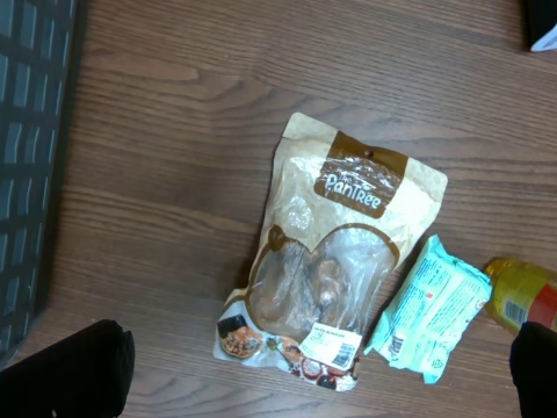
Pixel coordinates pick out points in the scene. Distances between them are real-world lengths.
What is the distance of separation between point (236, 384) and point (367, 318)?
14.4 centimetres

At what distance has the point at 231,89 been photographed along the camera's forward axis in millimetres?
338

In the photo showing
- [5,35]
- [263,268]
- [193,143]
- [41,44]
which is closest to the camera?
[5,35]

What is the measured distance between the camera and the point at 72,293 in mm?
360

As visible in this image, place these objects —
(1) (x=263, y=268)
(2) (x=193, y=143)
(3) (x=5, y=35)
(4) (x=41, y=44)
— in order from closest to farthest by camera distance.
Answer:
1. (3) (x=5, y=35)
2. (4) (x=41, y=44)
3. (1) (x=263, y=268)
4. (2) (x=193, y=143)

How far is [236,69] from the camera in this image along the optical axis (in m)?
0.34

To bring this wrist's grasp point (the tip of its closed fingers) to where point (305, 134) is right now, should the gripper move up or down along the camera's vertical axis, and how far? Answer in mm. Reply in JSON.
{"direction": "up", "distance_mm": 100}

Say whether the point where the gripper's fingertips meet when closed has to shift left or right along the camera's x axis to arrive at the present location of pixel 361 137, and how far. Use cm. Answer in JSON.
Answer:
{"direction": "right", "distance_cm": 6.9}

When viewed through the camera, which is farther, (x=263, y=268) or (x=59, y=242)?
(x=59, y=242)

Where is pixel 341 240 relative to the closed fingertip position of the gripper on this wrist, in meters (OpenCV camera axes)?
(0.049, -0.006, 0.237)

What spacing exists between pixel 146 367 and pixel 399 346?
239 millimetres

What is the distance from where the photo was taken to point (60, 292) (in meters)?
0.36

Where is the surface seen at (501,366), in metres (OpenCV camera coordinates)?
(0.227, 0.160, 0.362)

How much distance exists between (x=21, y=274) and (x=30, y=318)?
5.3 centimetres

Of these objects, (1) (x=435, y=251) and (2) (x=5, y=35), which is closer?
(2) (x=5, y=35)

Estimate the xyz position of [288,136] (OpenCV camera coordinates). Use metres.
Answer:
(0.009, -0.064, 0.335)

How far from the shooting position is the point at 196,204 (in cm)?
34.9

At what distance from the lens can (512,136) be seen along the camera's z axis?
0.34m

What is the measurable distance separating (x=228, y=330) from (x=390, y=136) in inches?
8.83

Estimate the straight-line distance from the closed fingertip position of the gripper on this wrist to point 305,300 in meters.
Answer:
0.23

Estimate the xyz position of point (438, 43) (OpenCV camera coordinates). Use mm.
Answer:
(146, -151, 331)

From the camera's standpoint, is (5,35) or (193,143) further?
(193,143)

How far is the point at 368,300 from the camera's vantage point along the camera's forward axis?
338mm

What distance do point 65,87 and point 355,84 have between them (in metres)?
0.24

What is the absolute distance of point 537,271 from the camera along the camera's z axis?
308 mm

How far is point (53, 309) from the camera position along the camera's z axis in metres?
0.36

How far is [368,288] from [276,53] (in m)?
0.23
